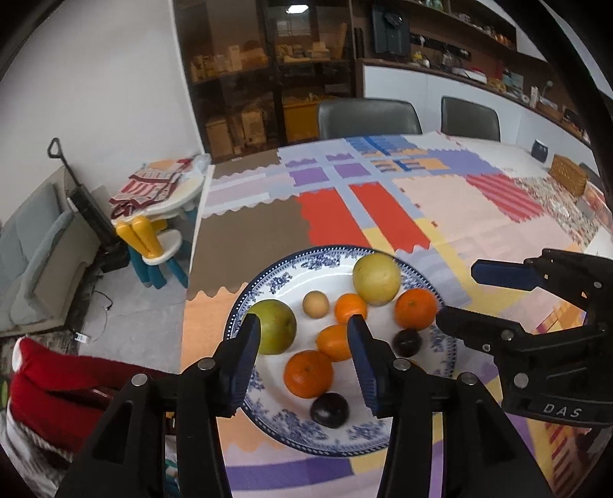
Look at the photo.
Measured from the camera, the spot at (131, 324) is 1063 mm away.
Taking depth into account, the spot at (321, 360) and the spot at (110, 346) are 1451 mm apart.
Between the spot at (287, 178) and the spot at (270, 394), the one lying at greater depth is the spot at (287, 178).
